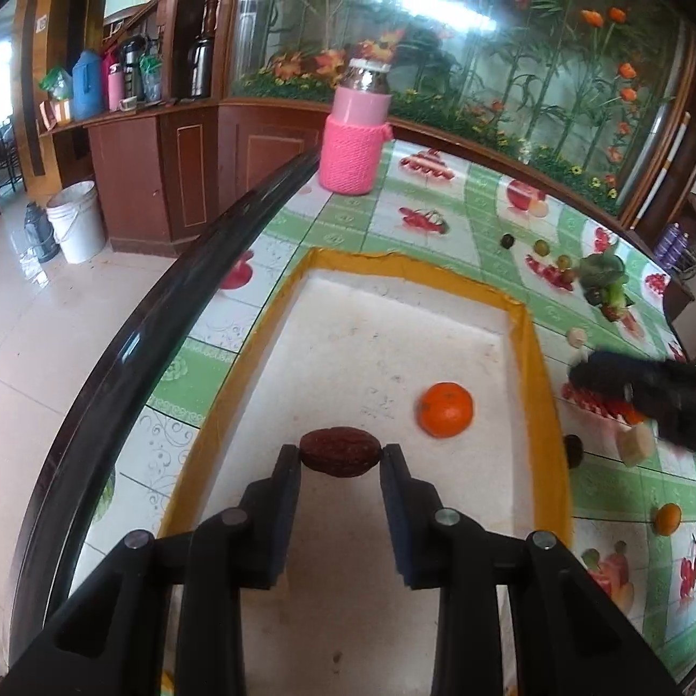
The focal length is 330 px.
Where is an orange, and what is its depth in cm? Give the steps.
Position in the image: (446, 407)
Edge pixels: (416, 410), (473, 410)
Span in pixels = 473 − 416 = 57 px
Actual span ≈ 3.5 cm
Depth = focal length × actual span ÷ span in pixels = 330 × 3.5 ÷ 57 = 20.3 cm
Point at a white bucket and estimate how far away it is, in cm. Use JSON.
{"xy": [89, 233], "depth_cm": 119.4}
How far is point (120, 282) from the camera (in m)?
1.22
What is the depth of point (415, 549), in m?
0.07
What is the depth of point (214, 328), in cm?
22.3
